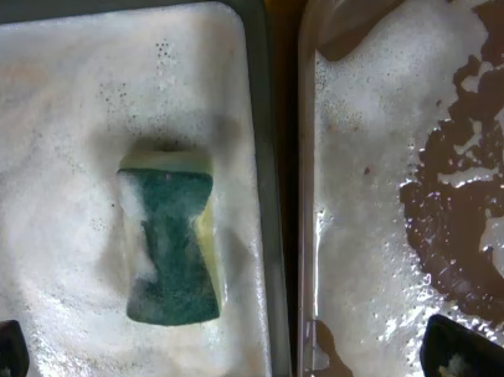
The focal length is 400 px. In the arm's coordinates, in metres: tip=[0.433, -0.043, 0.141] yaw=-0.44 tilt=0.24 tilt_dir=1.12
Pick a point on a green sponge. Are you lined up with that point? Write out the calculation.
Green sponge: pixel (164, 177)
Where the gripper would land: (224, 202)
Offset right in the image ~ -0.030 m
Offset up in the image ~ 0.020 m
Image right, in the arm's axes = (cos(yaw), sin(yaw)) = (cos(-0.44), sin(-0.44)) = (0.905, -0.426)
Image up, in the arm's axes = (-sin(yaw), cos(yaw)) = (0.426, 0.905)
Move = offset right * image right + offset up * image up = -0.030 * (0.905, -0.426) + 0.020 * (0.426, 0.905) = (-0.019, 0.031) m
New position = tip + move = (0.433, -0.043) + (-0.019, 0.031) = (0.414, -0.012) m
Distance to move = sqrt((-0.019)**2 + 0.031**2) = 0.036 m
Lined up (within 0.02 m)? 0.036 >= 0.02, so no
